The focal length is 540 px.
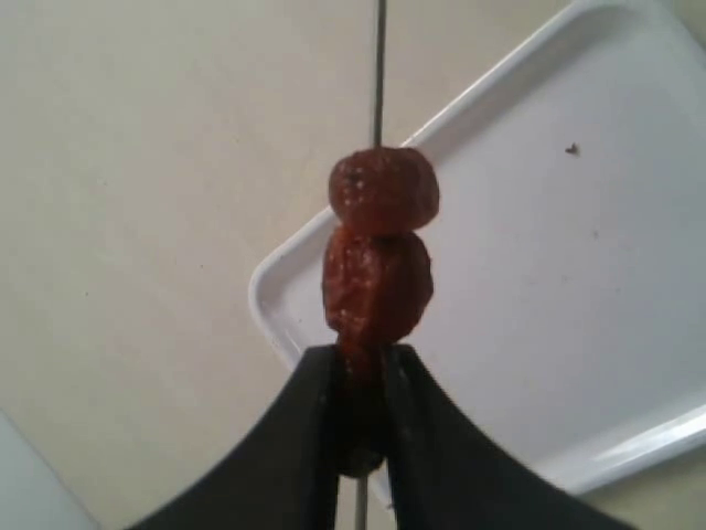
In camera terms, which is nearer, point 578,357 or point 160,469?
point 578,357

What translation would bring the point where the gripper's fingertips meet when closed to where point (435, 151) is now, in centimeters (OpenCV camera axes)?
(4.1, -7.7, 15.6)

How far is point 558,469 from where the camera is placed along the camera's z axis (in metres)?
0.283

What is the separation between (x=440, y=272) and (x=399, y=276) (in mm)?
185

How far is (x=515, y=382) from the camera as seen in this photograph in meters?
0.285

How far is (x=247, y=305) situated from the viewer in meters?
0.342

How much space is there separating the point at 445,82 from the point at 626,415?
7.29 inches

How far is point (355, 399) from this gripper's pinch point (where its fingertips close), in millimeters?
13

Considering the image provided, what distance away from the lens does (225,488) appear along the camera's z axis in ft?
0.221

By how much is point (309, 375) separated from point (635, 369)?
0.219m

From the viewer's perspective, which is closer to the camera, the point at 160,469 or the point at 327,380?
the point at 327,380

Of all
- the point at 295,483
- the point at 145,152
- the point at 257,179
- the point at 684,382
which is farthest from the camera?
the point at 145,152

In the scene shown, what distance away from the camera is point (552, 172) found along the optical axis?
258mm

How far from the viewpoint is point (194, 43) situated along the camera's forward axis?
319mm

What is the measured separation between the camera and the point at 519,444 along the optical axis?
29.1cm

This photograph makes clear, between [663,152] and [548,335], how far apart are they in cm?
9.9

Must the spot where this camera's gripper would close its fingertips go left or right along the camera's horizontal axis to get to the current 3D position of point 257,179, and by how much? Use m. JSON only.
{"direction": "left", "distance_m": 0.057}

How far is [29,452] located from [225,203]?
0.297 meters

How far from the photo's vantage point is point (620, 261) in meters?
0.254

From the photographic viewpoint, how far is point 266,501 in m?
0.064

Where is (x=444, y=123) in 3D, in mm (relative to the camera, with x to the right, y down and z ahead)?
(46, -58, 268)

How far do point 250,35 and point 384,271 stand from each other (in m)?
0.239

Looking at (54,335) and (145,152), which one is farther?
(54,335)

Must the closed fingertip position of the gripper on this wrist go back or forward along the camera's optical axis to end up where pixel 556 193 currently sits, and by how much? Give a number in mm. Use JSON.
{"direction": "forward", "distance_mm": 139}

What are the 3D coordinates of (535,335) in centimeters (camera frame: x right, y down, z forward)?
(9.3, 4.8, 27.6)

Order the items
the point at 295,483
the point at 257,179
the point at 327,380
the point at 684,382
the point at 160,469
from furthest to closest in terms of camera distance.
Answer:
the point at 160,469, the point at 257,179, the point at 684,382, the point at 327,380, the point at 295,483

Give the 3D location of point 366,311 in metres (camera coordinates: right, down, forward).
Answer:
(0.003, 0.014, 0.107)
